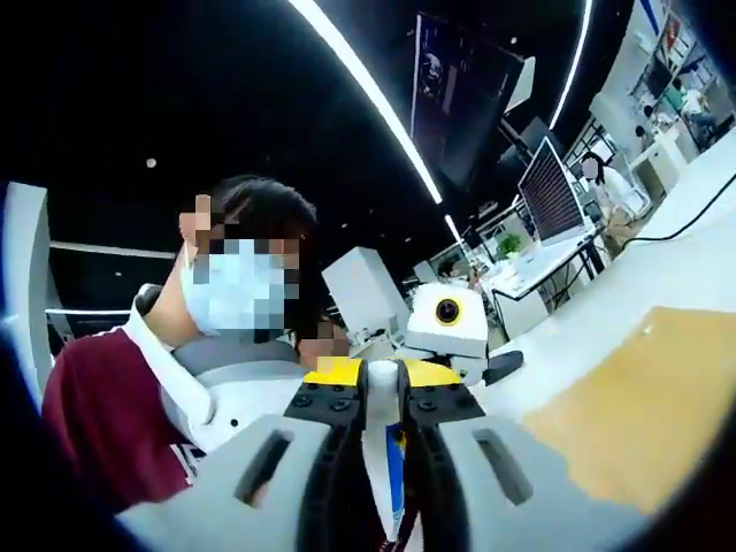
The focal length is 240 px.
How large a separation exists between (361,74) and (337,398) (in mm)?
2136

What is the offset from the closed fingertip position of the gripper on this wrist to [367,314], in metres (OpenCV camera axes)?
(-0.194, 0.961, 4.221)

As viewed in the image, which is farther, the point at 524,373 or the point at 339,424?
the point at 524,373

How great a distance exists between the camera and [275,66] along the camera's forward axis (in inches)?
56.98

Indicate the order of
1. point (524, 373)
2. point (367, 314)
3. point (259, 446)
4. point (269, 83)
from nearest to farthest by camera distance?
1. point (259, 446)
2. point (524, 373)
3. point (269, 83)
4. point (367, 314)

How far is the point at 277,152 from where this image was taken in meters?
2.357

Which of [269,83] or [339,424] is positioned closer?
[339,424]

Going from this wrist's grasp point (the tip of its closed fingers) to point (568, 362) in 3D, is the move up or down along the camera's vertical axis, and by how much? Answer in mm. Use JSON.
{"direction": "down", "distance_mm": 106}

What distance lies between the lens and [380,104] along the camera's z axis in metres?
1.910

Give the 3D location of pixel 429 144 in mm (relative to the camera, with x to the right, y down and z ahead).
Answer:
(214, -472, 908)

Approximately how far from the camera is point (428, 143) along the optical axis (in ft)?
2.984

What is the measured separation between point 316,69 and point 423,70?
1.650 meters

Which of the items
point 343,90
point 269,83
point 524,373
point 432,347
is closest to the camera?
point 432,347

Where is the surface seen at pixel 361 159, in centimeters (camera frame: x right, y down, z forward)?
(-20.6, -130.4, 299.3)

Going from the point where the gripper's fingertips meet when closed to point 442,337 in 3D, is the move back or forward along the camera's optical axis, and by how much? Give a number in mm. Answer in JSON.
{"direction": "forward", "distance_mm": 72}

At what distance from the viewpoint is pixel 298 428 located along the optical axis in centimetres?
5.6

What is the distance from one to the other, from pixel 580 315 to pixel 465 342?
39.1 cm

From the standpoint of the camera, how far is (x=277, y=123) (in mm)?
2022

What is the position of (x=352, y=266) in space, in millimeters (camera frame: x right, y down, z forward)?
(-482, 142, 4676)

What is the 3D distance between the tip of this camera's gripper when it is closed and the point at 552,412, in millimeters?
207

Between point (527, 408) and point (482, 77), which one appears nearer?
point (527, 408)

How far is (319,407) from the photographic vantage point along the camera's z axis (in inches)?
2.66

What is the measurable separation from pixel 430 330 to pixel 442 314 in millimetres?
19

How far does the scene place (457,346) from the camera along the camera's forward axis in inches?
7.76

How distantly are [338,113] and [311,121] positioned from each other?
303 mm

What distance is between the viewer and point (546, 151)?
1.517ft

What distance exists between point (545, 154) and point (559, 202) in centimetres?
13.3
